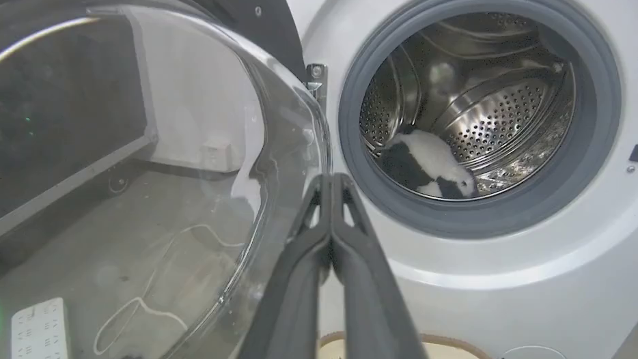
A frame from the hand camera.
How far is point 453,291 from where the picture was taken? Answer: 20.1 inches
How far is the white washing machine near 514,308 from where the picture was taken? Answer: 19.6 inches
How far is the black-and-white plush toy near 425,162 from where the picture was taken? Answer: 25.6 inches
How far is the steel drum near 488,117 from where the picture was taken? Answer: 28.3 inches
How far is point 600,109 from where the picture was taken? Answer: 14.2 inches
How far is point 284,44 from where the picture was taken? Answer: 12.8 inches
